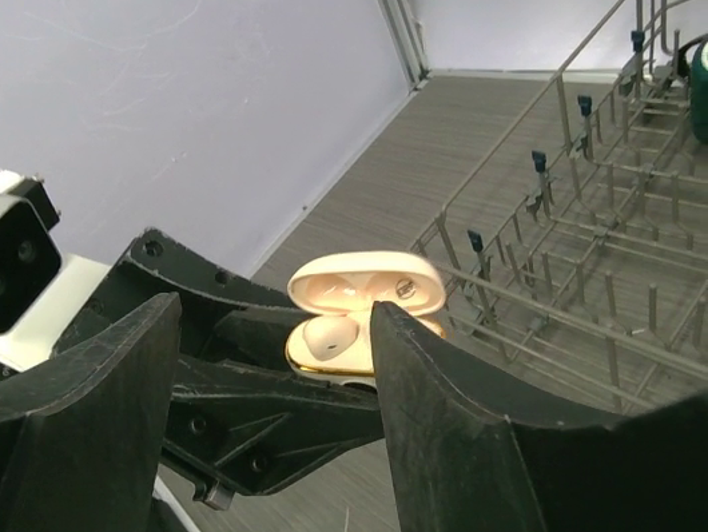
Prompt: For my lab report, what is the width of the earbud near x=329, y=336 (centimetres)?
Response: 1.8

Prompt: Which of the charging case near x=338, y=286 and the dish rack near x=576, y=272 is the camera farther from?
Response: dish rack

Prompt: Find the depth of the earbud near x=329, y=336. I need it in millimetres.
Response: 170

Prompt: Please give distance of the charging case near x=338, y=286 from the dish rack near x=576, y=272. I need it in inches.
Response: 15.8

